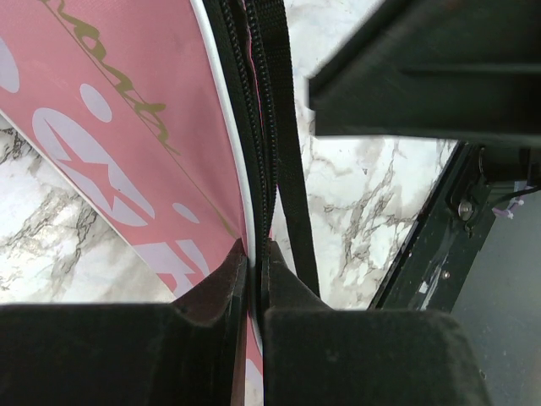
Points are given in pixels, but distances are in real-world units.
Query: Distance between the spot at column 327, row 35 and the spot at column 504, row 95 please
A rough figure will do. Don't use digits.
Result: Twelve inches.
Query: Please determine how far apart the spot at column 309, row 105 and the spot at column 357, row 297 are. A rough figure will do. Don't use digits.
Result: Thirteen inches.
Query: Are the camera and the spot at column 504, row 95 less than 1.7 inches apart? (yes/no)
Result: No.
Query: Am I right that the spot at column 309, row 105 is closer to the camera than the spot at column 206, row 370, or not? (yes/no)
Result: No.
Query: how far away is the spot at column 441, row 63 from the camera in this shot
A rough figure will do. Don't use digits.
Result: Four inches.
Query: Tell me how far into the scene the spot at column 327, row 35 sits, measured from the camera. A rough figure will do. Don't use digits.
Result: Fourteen inches.
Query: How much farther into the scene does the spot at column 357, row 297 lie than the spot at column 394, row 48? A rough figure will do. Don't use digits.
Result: Eleven inches.
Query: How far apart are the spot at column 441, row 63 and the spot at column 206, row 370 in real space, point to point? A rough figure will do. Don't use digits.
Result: Four inches.
